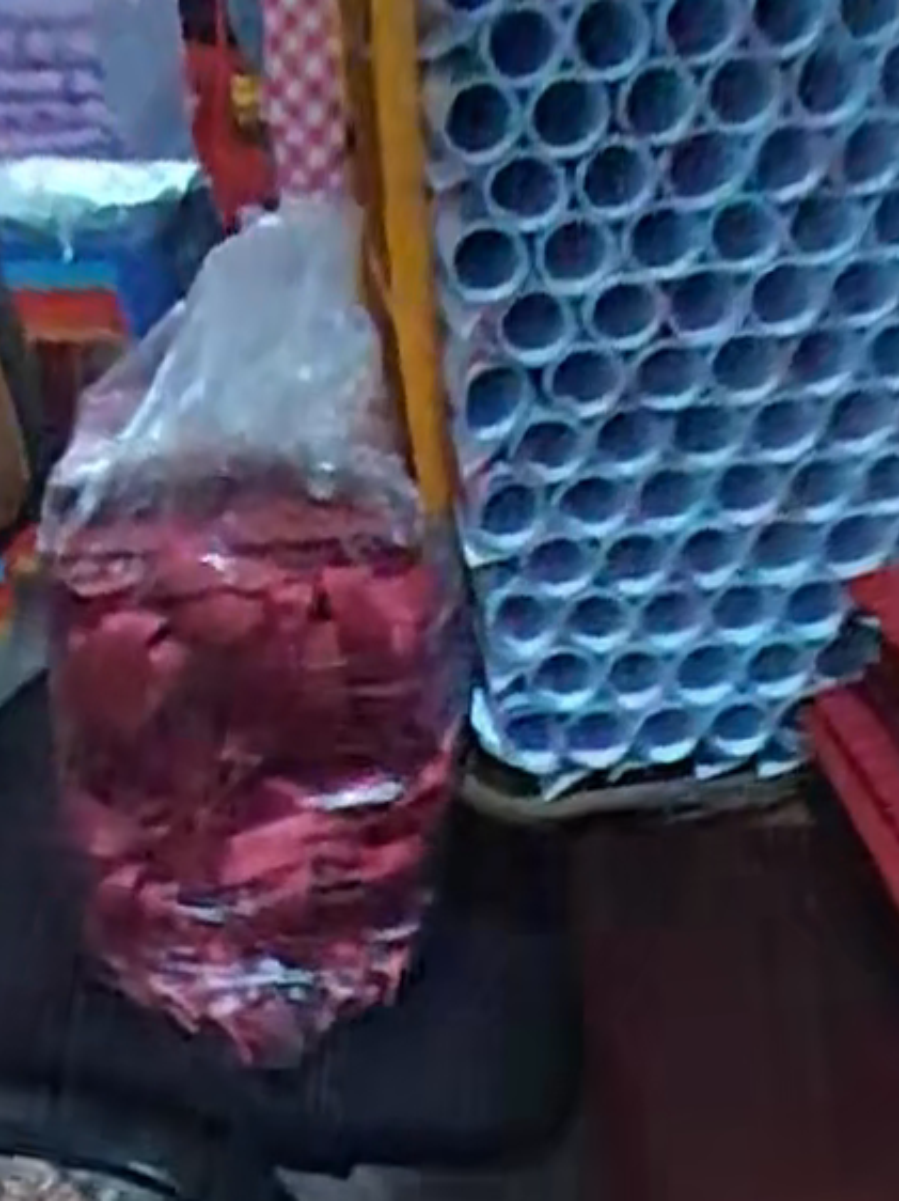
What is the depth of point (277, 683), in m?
0.61
